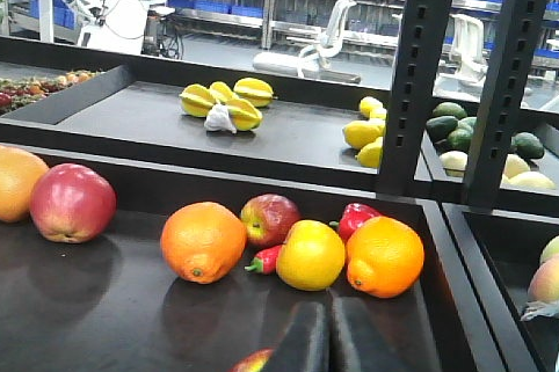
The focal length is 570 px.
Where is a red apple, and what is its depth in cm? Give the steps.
Pixel: (72, 199)
Endpoints: (73, 163), (73, 242)
Size in the image = 242 − 163 = 79 px
Real size ≈ 9.6 cm
Depth = focal length × real size ÷ size in the image = 570 × 9.6 ÷ 79 = 69.3 cm
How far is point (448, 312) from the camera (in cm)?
58.6
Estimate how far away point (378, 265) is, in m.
0.650
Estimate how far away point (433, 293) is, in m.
0.658
